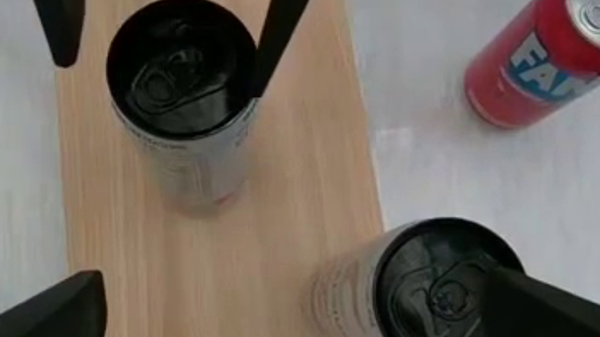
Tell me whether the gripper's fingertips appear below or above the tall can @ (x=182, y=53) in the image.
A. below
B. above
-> A
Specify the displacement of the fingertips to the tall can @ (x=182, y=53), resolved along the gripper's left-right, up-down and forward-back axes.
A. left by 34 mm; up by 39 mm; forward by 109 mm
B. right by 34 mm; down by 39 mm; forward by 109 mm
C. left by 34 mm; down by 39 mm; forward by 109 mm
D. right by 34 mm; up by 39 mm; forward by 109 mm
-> A
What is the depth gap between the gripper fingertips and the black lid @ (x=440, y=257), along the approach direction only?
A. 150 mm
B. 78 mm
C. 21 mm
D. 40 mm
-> B
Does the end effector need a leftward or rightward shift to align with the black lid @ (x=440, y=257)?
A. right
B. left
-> A
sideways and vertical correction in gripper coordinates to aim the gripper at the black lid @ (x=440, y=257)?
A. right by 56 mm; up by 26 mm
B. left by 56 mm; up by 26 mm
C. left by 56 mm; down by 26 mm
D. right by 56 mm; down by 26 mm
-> D
